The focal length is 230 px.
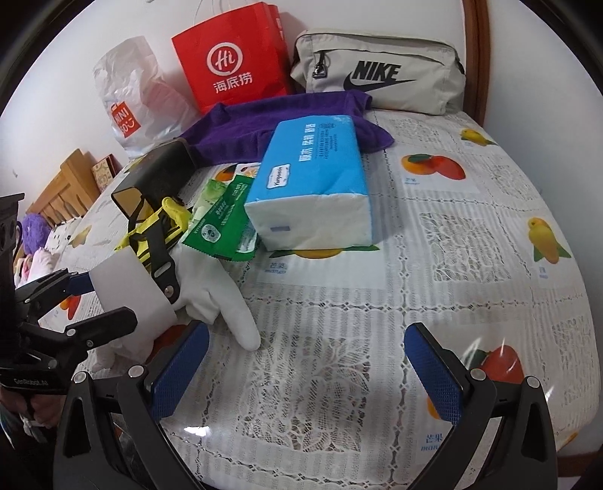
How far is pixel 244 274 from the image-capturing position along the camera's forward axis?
18.4cm

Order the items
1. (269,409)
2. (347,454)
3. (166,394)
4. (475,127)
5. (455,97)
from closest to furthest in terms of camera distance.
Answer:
(166,394) < (347,454) < (269,409) < (475,127) < (455,97)

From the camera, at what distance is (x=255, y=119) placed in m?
0.413

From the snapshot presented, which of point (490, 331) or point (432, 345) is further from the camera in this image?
point (490, 331)

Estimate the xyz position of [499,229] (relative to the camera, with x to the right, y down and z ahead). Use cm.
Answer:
(19.0, -2.6, 16.9)

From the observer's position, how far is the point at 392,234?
0.611ft

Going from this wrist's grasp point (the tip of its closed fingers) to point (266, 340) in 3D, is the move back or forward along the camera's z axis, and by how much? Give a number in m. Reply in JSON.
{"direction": "forward", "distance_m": 0.021}

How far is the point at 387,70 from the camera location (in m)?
0.310

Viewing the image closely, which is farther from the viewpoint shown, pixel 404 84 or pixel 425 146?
pixel 404 84

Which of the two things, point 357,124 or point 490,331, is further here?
point 357,124

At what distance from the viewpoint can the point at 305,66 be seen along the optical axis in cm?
36.7

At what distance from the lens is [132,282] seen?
0.143 m

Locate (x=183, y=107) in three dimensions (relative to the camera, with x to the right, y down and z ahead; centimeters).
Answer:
(-30.8, -37.3, 43.2)

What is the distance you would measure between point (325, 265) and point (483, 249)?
14.2cm

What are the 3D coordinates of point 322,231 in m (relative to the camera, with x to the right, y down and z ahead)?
(0.012, -0.019, 0.173)

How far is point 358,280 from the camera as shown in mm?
165

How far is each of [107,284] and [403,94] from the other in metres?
0.517

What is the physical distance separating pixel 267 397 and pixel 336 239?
12.5cm

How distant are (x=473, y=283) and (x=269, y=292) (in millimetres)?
159

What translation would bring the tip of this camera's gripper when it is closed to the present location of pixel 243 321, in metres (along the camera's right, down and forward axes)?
(-0.044, 0.008, 0.020)

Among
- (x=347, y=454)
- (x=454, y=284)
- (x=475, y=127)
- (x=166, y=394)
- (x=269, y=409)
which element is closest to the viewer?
(x=166, y=394)

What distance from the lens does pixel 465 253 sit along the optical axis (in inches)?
6.37

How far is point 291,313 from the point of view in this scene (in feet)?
0.524

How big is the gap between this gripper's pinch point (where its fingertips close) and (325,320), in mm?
27

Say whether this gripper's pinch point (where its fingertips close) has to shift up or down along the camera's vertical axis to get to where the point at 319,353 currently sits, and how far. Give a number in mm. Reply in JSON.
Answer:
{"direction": "down", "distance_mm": 25}

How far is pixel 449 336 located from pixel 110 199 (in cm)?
61.0

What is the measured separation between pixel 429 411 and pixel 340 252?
0.443 feet
